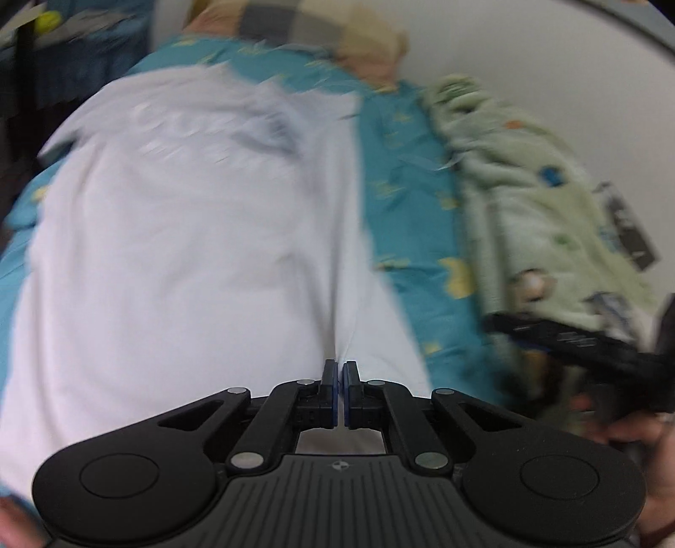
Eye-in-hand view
Report the depth value at the pale lilac T-shirt seen at (190, 235).
259 mm
Say the depth of the spot at pixel (117, 250).
225 mm
Is the spot at pixel (485, 132) further away from the camera than the spot at pixel (402, 90)? True or false?
false
Less than 710 mm from the camera: is that where the teal bedsheet seen at (404, 177) is? True or false?
true
Where along the depth axis is the spot at pixel (342, 122), counting from the camera?
469 mm
Need to know if the spot at pixel (276, 283) is further from the camera than the spot at pixel (390, 154). True or false?
false
Report the depth value at the spot at pixel (287, 73).
604 mm
